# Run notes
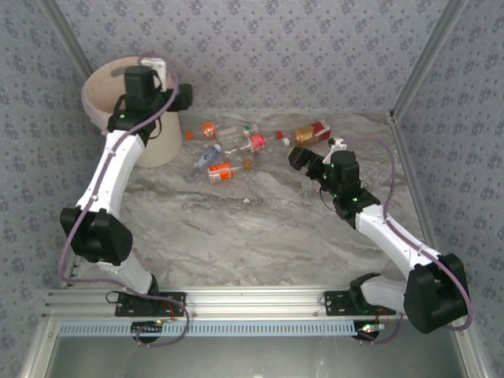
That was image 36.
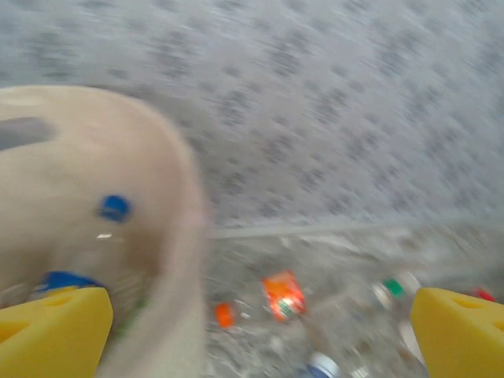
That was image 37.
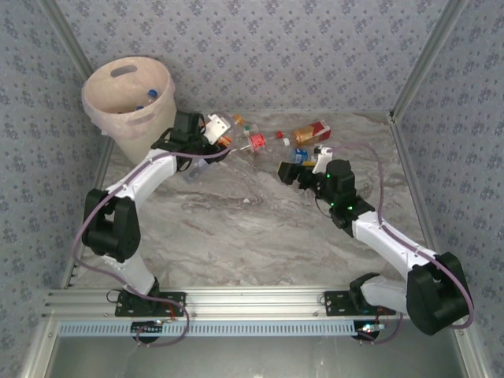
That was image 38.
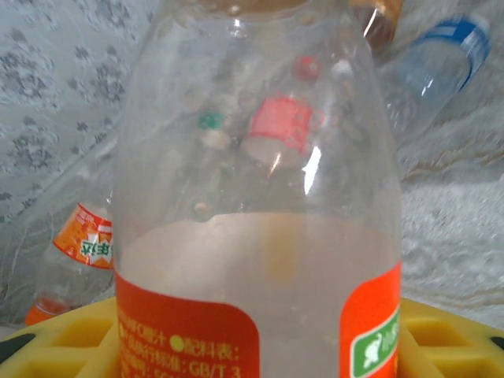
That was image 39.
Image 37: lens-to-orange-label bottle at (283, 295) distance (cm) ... 39.5
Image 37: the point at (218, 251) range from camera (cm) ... 49.3
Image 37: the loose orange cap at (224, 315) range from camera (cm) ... 40.3
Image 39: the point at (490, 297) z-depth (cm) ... 23.0
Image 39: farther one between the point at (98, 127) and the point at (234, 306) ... point at (98, 127)
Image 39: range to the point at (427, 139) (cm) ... 29.1
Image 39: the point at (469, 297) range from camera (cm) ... 23.2
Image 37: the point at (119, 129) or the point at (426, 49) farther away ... point at (426, 49)
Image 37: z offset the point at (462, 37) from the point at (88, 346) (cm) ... 23.4
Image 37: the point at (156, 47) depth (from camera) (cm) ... 29.8
